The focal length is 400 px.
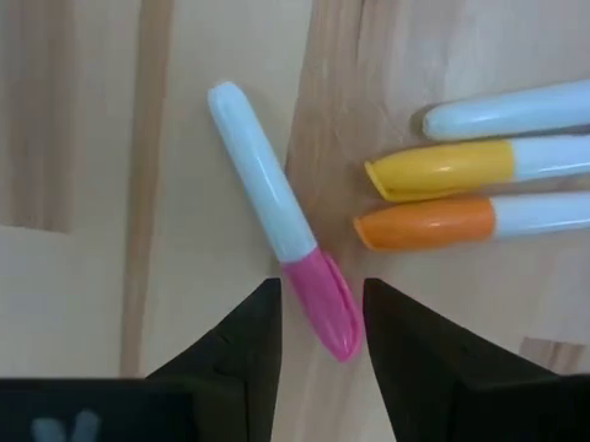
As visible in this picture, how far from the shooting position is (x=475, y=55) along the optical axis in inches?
4.33

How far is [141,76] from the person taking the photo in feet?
0.349

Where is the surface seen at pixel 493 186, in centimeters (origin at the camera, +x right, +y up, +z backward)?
(5.7, 1.0, -11.6)

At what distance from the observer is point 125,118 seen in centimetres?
10.9

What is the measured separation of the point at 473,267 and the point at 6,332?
0.498ft

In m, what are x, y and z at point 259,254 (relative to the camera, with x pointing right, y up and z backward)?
(-0.011, -0.010, -0.123)

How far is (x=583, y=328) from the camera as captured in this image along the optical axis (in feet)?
0.450

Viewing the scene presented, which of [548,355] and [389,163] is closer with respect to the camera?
[389,163]

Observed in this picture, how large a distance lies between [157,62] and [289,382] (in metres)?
0.109

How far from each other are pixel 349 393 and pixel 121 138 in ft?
0.366

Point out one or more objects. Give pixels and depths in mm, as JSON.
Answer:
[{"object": "pink-capped marker", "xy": [283, 224], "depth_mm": 111}, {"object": "yellow-capped marker", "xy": [504, 162], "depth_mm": 108}]

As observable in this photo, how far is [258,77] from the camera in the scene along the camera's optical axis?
0.108 m

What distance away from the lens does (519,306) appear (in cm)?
13.3

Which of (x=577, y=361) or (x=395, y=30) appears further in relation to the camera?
(x=577, y=361)

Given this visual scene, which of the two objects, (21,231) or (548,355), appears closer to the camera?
(21,231)

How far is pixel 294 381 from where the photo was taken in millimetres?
137

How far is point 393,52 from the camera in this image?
0.356 ft

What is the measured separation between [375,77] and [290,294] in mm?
69
